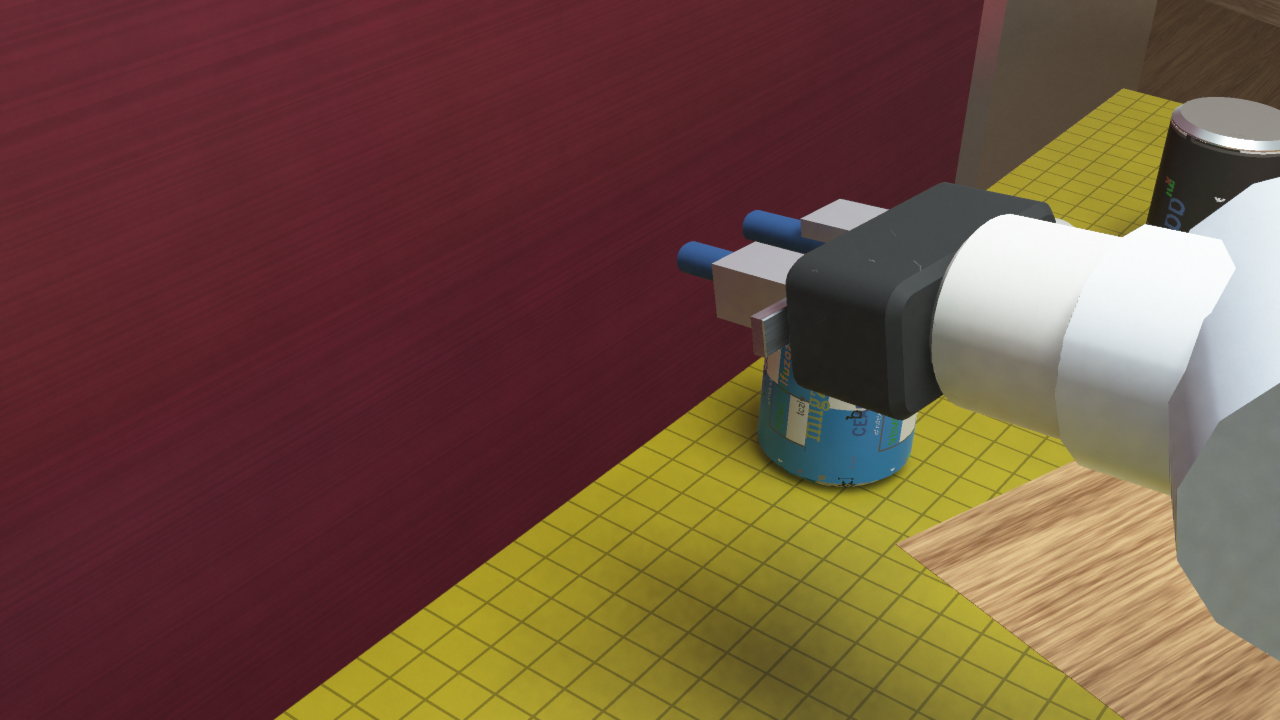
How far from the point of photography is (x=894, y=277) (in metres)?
0.471

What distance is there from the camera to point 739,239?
1.059 m

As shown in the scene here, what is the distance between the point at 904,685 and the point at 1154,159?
611 millimetres

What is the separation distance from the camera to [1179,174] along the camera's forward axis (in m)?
0.874

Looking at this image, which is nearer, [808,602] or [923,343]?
[923,343]

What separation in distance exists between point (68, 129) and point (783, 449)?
1.163 feet

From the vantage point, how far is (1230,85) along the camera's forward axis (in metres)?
3.255

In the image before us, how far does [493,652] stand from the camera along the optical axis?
24.71 inches

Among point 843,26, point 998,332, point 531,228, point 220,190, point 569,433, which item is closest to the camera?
point 998,332

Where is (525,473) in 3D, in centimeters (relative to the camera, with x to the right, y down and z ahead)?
(-7.1, 7.1, 93.5)

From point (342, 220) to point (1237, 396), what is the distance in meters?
0.464

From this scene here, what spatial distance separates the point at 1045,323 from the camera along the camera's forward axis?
44.6cm

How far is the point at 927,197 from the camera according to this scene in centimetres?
52.8

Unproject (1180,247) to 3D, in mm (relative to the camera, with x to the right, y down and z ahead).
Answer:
(156, -33, 434)

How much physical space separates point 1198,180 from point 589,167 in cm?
35.2

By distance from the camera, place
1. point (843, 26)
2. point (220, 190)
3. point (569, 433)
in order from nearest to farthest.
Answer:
1. point (220, 190)
2. point (569, 433)
3. point (843, 26)

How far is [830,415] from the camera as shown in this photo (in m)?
0.709

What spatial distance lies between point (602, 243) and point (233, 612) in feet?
1.028

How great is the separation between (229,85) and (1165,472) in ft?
1.360

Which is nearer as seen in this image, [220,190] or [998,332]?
[998,332]

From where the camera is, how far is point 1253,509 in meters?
0.377

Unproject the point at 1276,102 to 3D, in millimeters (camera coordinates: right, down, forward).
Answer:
(1349, -546, 3179)
